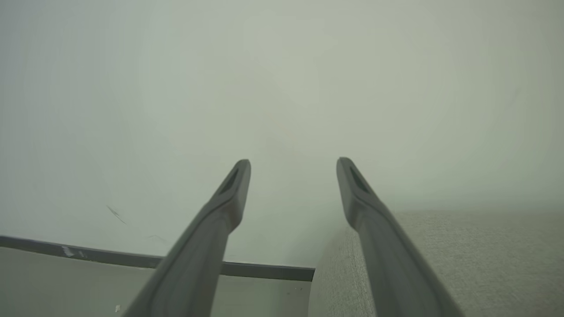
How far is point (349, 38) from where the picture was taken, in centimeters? The camera is 29.6 cm from point (349, 38).
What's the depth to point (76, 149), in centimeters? It's about 42.0 cm away.
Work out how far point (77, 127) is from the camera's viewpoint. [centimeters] Roughly 39.8 cm from the viewpoint.
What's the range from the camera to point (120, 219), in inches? About 19.6 in.
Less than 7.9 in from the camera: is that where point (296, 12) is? No
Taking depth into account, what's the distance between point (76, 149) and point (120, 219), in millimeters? Best guess: 180 mm.
